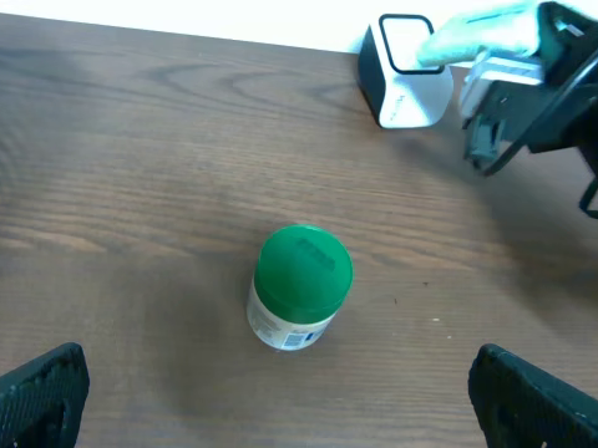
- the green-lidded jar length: 0.099 m
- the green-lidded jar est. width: 0.059 m
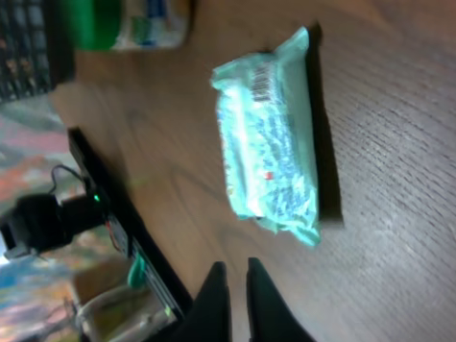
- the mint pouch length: 0.119 m
